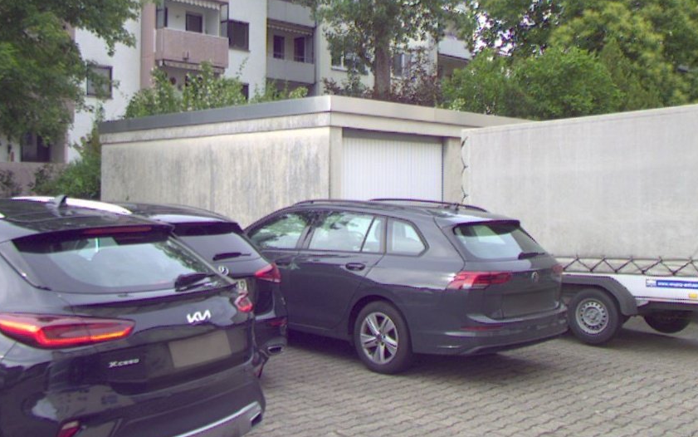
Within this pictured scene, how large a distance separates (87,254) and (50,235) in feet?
1.42

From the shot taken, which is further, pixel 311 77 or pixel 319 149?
pixel 311 77

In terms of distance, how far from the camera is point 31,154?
29.2 metres

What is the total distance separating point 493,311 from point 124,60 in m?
27.9

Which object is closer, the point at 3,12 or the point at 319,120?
the point at 319,120

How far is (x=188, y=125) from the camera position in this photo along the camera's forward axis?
12.9 meters

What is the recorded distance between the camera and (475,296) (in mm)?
6964

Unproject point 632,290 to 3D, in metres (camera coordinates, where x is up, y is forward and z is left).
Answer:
(-0.72, 9.19, -2.93)

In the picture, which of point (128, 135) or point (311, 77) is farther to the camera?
point (311, 77)

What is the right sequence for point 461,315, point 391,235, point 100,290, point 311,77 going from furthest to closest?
point 311,77, point 391,235, point 461,315, point 100,290

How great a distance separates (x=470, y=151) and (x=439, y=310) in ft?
13.1

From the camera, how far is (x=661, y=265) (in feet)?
29.8

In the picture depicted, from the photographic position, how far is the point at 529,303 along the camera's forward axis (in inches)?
289

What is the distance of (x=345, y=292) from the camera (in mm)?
7665

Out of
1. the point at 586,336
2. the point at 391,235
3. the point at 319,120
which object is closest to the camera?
the point at 391,235

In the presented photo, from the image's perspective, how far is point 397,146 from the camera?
12202 mm

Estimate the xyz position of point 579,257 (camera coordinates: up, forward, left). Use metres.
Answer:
(-0.42, 9.70, -2.54)

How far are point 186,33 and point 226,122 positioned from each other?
70.8 feet

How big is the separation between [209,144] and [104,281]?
857cm

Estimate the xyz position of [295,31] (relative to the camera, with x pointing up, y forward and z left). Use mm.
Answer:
(9259, 42062, 2755)

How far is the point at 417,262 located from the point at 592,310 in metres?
2.96

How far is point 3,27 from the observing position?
16.8 metres

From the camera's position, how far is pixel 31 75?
16.5m
